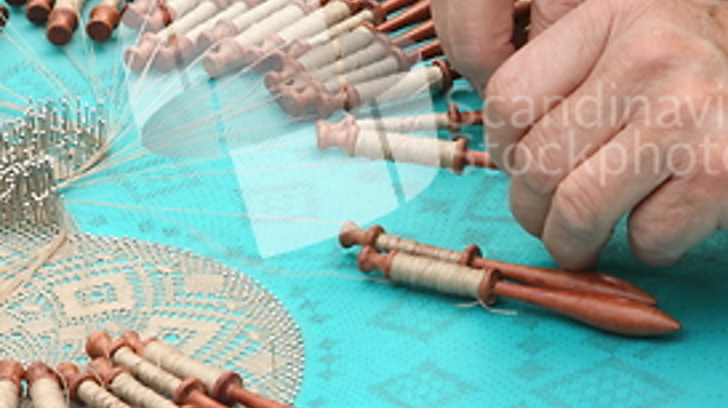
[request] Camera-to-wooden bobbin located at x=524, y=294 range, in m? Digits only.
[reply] 0.669
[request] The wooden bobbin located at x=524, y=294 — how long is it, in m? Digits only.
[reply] 0.100
